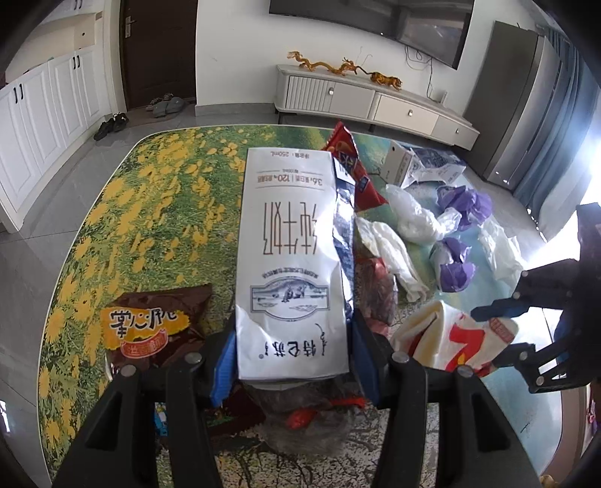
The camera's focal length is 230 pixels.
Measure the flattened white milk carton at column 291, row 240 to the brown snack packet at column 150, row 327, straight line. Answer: 9 cm
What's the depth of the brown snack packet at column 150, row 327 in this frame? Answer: 10 cm
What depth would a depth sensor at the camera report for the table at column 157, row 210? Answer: 19 cm
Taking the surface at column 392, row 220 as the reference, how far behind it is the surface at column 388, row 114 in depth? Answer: 111 cm
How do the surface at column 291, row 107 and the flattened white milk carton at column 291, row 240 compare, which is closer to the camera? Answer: the flattened white milk carton at column 291, row 240
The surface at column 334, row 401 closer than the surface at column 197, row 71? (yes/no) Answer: yes
